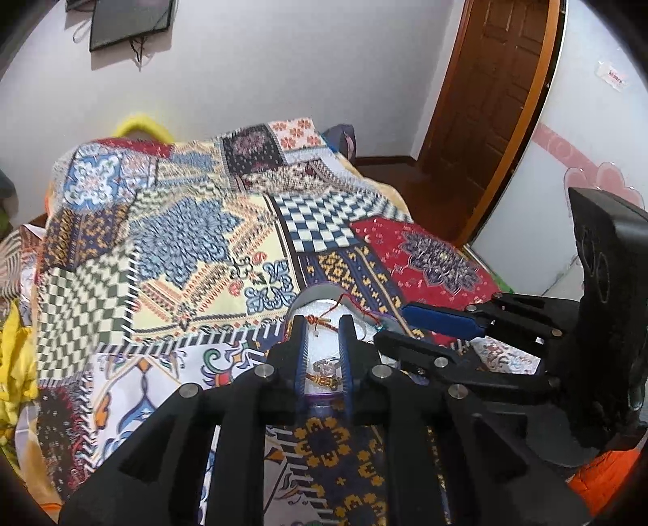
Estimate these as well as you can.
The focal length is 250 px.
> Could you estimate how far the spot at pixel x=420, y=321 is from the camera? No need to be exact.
~6 inches.
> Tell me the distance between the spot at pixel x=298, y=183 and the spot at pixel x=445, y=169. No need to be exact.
~67 inches.
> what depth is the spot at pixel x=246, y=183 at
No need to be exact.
~19 inches.
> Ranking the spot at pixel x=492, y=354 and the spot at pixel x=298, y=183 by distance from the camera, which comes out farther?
The spot at pixel x=298, y=183.
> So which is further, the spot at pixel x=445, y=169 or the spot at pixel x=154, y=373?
The spot at pixel x=445, y=169.
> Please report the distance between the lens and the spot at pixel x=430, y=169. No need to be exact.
~74 inches.
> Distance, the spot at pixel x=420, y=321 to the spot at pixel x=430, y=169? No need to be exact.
~82 inches.
